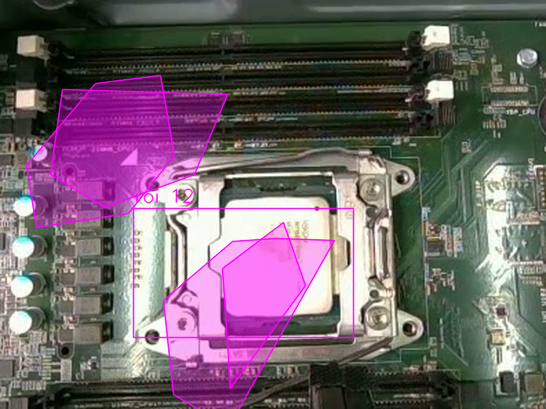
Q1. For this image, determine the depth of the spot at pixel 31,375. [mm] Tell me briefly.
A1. It's 206 millimetres away.

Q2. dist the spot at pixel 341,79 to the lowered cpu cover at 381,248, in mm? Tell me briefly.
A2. Around 65 millimetres, point to point.

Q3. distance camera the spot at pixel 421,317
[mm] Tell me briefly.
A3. 200 millimetres or so.

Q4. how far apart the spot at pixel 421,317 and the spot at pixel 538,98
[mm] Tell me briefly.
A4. The distance is about 97 millimetres.

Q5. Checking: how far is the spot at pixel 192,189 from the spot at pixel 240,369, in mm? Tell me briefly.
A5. Approximately 68 millimetres.

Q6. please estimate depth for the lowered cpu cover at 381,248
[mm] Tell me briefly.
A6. 196 millimetres, roughly.

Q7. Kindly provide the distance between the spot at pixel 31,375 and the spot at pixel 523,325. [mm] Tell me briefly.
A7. Around 181 millimetres, point to point.

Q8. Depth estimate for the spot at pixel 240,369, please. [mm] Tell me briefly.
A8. Roughly 201 millimetres from the viewpoint.

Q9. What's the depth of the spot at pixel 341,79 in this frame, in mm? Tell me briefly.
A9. It's roughly 204 millimetres from the lens.

